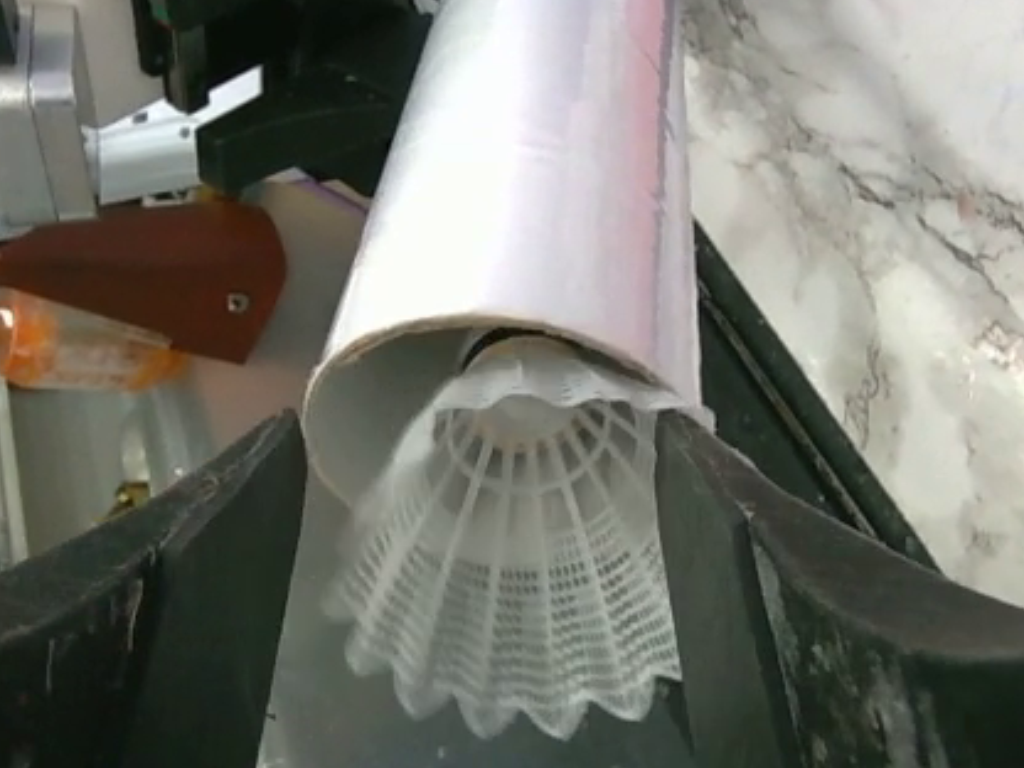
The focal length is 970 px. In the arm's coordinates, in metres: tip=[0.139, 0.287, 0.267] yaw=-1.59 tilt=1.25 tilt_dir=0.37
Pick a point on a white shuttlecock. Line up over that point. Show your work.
White shuttlecock: pixel (513, 572)
Where the gripper would land: (606, 439)
Offset right in the picture: about -0.018 m
Offset up in the picture: about -0.022 m
Picture right, in the arm's axes = (cos(yaw), sin(yaw)) = (cos(-1.59), sin(-1.59)) = (-0.019, -1.000)
Picture up, in the arm's axes = (-sin(yaw), cos(yaw)) = (1.000, -0.019)
Move = offset right * picture right + offset up * picture up = -0.018 * (-0.019, -1.000) + (-0.022) * (1.000, -0.019) = (-0.022, 0.018) m
Goal = tip + move = (0.139, 0.287) + (-0.022, 0.018) = (0.117, 0.305) m
Distance to move = sqrt((-0.022)^2 + 0.018^2) = 0.028 m
Lined up before the move (within 0.02 m)? 0.028 >= 0.02, so no
